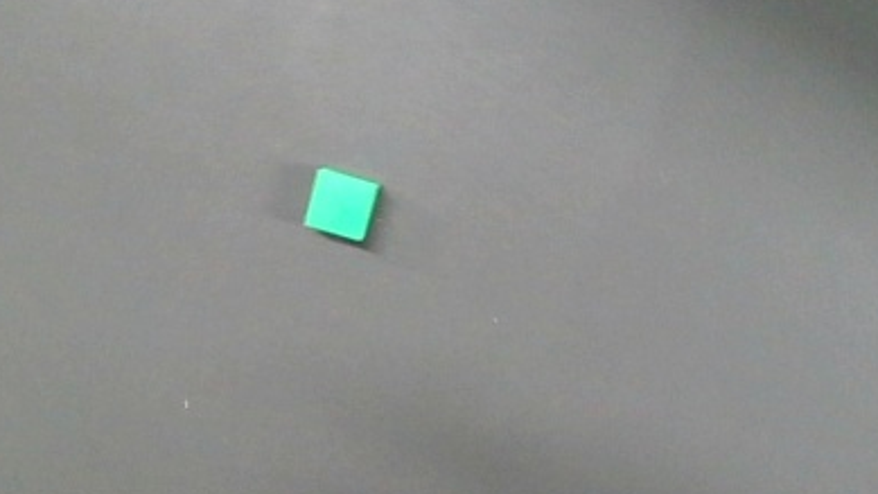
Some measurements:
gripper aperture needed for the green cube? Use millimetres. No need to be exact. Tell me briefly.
The width across the green cube works out to 39 mm.

